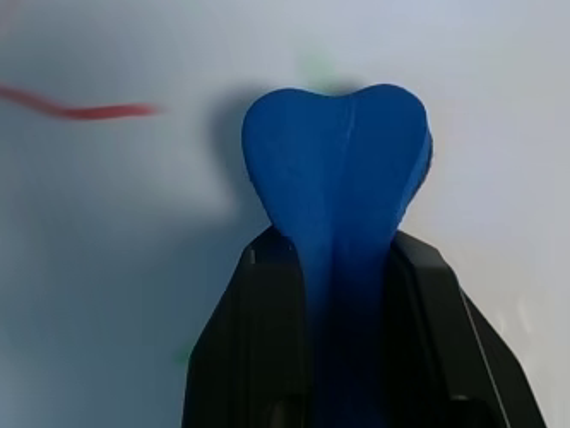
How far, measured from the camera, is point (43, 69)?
17.7cm

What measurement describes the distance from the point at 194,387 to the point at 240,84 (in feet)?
0.32

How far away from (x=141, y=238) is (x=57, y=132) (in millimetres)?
35

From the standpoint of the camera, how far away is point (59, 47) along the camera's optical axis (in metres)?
0.18

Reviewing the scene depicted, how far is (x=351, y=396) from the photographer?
12.1 centimetres

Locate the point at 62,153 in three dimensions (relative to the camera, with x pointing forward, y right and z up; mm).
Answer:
(176, -57, 16)

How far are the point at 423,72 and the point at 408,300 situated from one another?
76 millimetres

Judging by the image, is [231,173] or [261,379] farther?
[231,173]

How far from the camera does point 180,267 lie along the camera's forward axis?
0.17m

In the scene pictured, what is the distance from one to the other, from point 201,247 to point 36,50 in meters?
0.07

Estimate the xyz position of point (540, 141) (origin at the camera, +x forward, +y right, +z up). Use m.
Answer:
(0.159, 0.062, 0.018)

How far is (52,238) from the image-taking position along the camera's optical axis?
0.578 ft

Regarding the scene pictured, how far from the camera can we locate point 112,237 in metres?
0.17

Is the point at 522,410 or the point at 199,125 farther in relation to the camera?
the point at 199,125

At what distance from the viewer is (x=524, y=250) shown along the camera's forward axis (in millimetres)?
159

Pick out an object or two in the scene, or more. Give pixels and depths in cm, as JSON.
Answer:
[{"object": "eraser", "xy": [338, 168], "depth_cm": 13.0}]

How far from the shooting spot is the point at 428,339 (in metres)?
0.10
